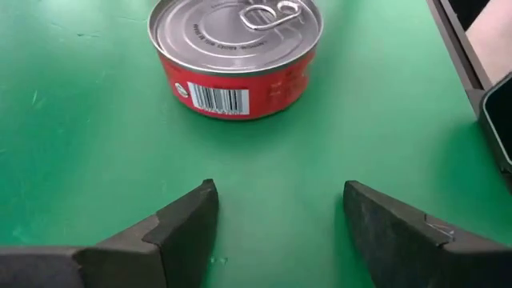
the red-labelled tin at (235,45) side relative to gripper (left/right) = left
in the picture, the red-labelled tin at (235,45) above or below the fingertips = above
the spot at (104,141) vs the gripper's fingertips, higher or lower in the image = higher
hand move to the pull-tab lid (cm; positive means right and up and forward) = [-2.6, 6.2, 3.0]
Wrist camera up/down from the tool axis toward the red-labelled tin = up
